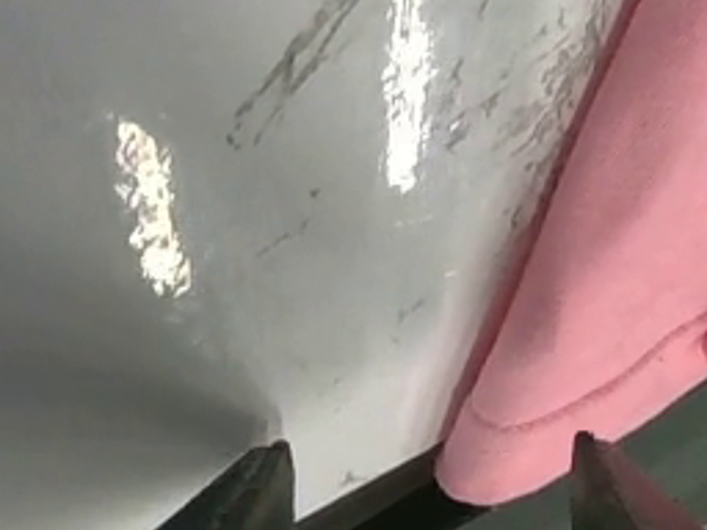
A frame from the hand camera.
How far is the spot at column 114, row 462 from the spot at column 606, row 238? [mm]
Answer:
70 mm.
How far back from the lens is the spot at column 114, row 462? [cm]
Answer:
13.5 cm.
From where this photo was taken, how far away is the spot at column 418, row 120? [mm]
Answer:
119 mm.
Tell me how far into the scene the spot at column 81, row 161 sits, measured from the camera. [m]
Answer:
0.097 m.
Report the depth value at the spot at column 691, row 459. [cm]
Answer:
27.7 cm.
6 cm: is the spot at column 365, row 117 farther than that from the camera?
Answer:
Yes.
